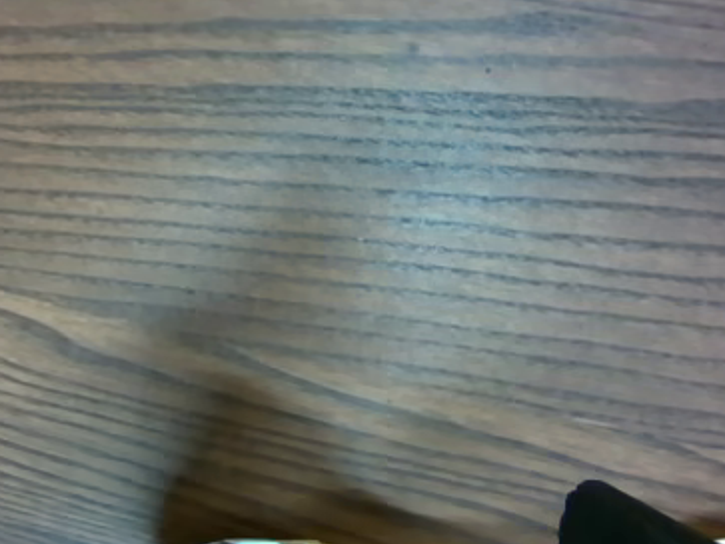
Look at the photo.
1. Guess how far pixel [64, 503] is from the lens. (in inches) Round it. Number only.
8
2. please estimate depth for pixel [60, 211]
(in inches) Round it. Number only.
8
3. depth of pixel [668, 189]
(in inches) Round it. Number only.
8
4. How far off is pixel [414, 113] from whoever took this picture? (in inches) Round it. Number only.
8
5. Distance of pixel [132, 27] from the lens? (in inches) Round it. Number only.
8
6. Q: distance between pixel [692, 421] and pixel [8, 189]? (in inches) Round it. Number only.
9
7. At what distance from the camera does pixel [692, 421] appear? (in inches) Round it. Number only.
8
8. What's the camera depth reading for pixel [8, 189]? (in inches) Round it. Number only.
8
